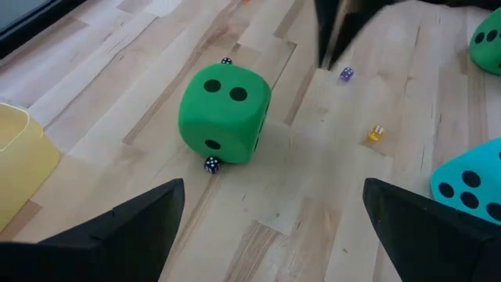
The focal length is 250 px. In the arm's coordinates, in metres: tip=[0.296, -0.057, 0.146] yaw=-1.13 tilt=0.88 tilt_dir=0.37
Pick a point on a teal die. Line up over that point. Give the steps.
Teal die: pixel (466, 178)
Spot straight below the gripper: (250, 244)
Gap right in the picture ≈ 0.206 m
Gap up in the picture ≈ 0.053 m
Picture right, in the arm's axes = (cos(yaw), sin(yaw)) = (cos(-1.13), sin(-1.13)) = (0.427, -0.904)
Picture up, in the arm's axes = (-sin(yaw), cos(yaw)) = (0.904, 0.427)
Move = gap right × picture right + gap up × picture up = 0.206 × (0.427, -0.904) + 0.053 × (0.904, 0.427) = (0.136, -0.164) m
Target = tip + move = (0.296, -0.057) + (0.136, -0.164) = (0.432, -0.221) m
Distance to move = √(0.136² + (-0.164)²) = 0.213 m
Lined up already (within 0.02 m)? 0.213 ≥ 0.02, so no
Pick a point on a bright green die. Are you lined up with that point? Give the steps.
Bright green die: pixel (225, 102)
Spot straight below the gripper: (250, 244)
Gap right in the picture ≈ -0.030 m
Gap up in the picture ≈ 0.112 m
Picture right, in the arm's axes = (cos(yaw), sin(yaw)) = (cos(-1.13), sin(-1.13)) = (0.427, -0.904)
Picture up, in the arm's axes = (-sin(yaw), cos(yaw)) = (0.904, 0.427)
Move = gap right × picture right + gap up × picture up = -0.030 × (0.427, -0.904) + 0.112 × (0.904, 0.427) = (0.088, 0.075) m
Target = tip + move = (0.296, -0.057) + (0.088, 0.075) = (0.384, 0.018) m
Distance to move = √(0.088² + 0.075²) = 0.116 m
Lined up (within 0.02 m)? 0.116 ≥ 0.02, so no
